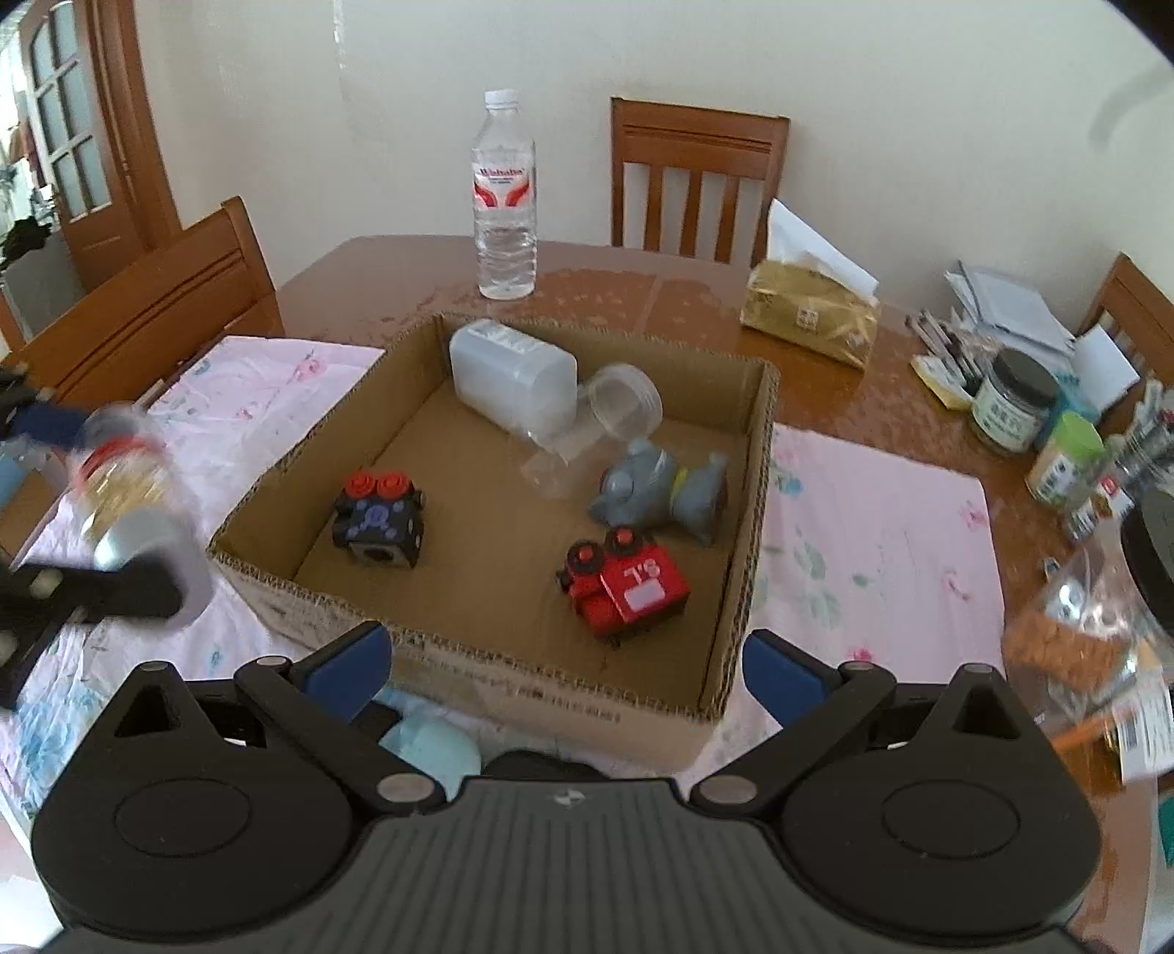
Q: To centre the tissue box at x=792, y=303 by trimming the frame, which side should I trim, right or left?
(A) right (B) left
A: (B) left
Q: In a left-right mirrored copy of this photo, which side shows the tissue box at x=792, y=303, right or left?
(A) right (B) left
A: (B) left
